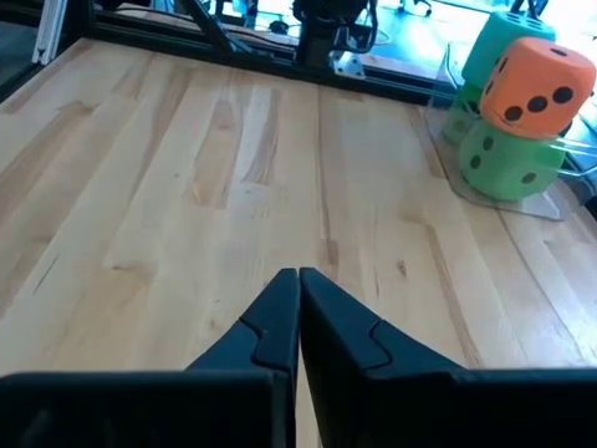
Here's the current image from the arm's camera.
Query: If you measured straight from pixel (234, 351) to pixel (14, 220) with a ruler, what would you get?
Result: 34.2 cm.
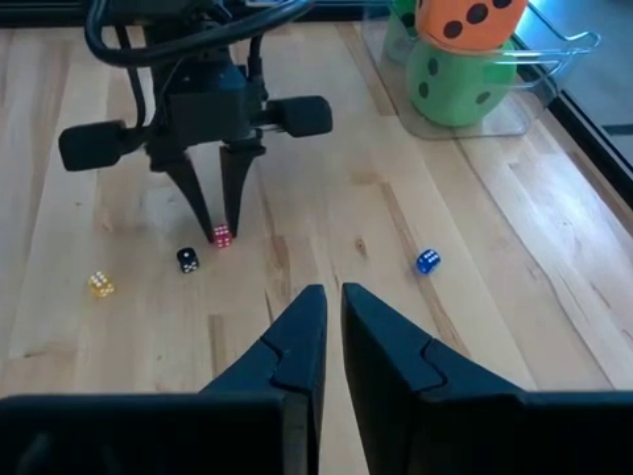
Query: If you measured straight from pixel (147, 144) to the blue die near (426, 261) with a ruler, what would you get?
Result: 22.5 cm.
